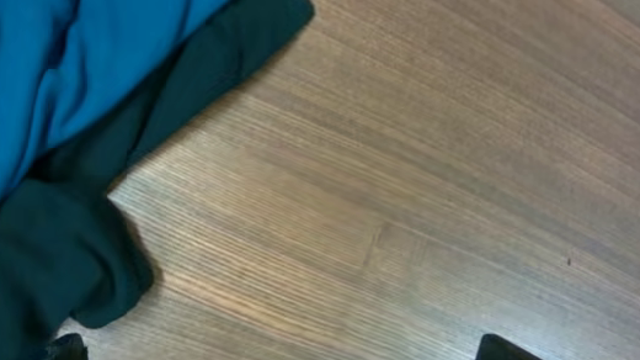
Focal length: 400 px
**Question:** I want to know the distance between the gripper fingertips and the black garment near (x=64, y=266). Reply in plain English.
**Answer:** I'd put it at 145 millimeters.

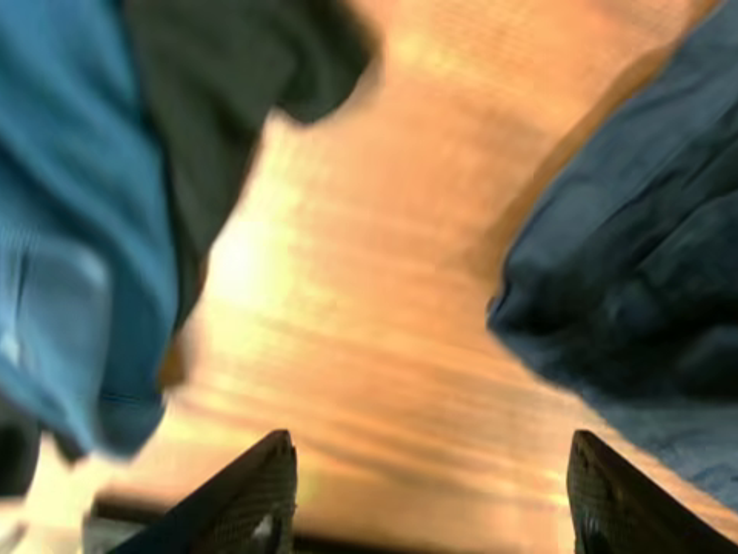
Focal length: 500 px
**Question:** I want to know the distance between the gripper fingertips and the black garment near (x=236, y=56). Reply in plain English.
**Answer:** I'd put it at 153 millimeters.

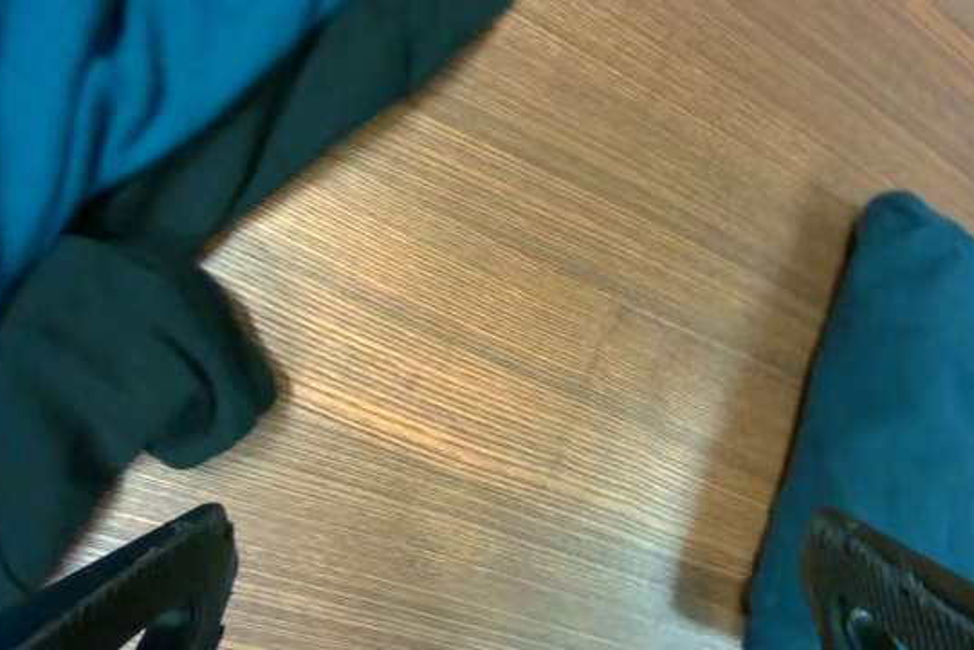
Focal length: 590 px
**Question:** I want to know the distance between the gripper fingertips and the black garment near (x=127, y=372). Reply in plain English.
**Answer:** I'd put it at 151 millimeters.

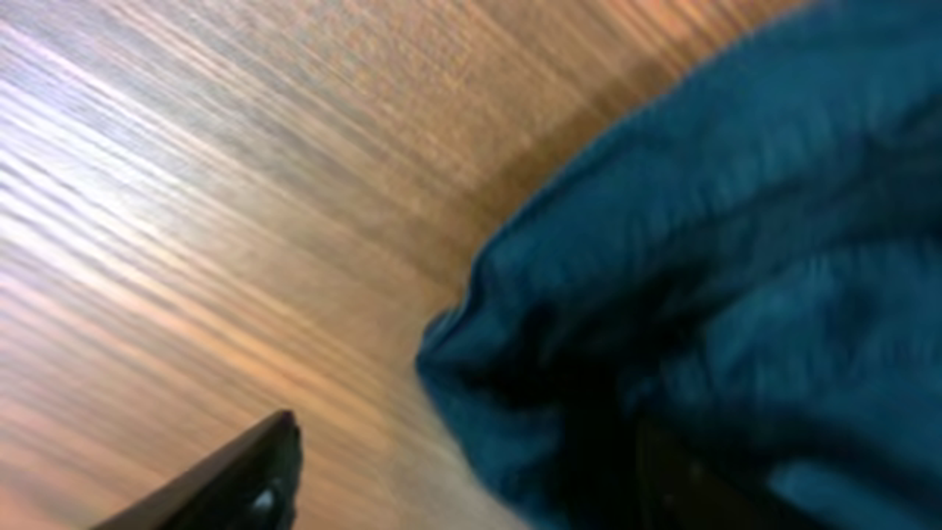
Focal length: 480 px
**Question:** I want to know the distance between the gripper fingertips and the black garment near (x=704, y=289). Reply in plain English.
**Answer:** I'd put it at 88 millimeters.

